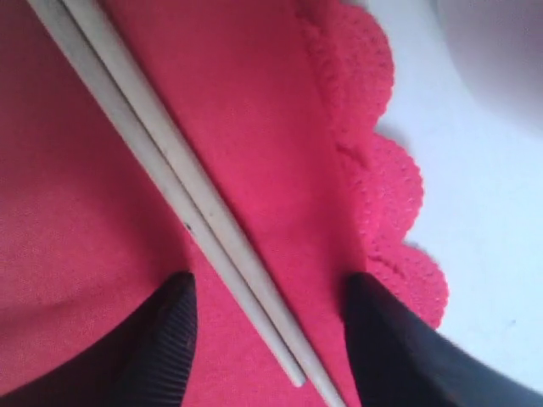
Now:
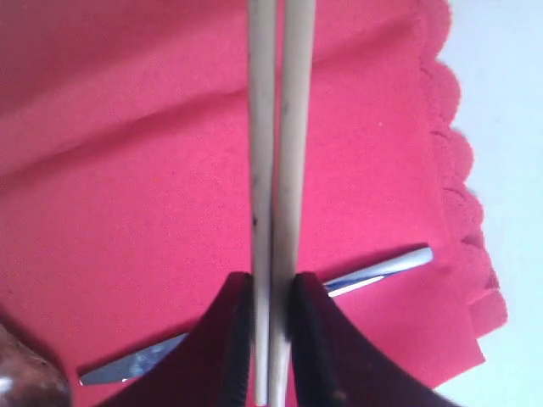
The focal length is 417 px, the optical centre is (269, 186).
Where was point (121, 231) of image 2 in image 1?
out of view
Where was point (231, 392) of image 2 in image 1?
on the gripper
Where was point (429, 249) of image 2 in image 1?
out of view
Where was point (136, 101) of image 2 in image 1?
out of view
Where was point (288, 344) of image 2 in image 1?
moved
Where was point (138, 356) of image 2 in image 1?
out of view
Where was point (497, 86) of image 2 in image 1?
[514, 277]
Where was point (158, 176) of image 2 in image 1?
out of view
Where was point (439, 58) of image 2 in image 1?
[412, 241]
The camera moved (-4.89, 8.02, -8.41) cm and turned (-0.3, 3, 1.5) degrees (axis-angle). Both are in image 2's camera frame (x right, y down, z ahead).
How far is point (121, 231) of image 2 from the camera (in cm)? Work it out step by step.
Match in image 1: out of view, so can't triangulate
Estimated depth ≈ 20.7 cm
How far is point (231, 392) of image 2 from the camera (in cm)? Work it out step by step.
Match in image 1: it moves with the camera, so can't triangulate
Estimated depth ≈ 6.5 cm
